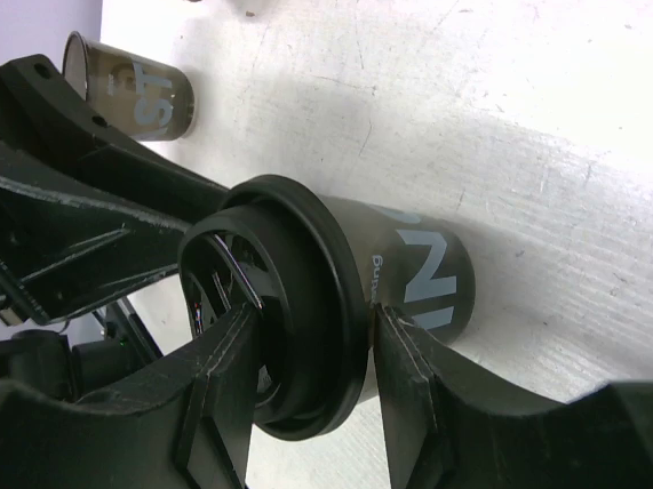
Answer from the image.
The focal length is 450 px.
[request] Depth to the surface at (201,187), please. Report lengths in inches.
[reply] about 8.0 inches
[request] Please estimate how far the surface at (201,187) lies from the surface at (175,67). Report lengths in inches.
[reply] about 9.8 inches
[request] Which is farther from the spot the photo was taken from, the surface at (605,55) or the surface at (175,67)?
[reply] the surface at (175,67)
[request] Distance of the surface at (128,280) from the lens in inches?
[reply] about 7.2 inches
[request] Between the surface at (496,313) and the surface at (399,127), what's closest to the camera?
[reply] the surface at (496,313)
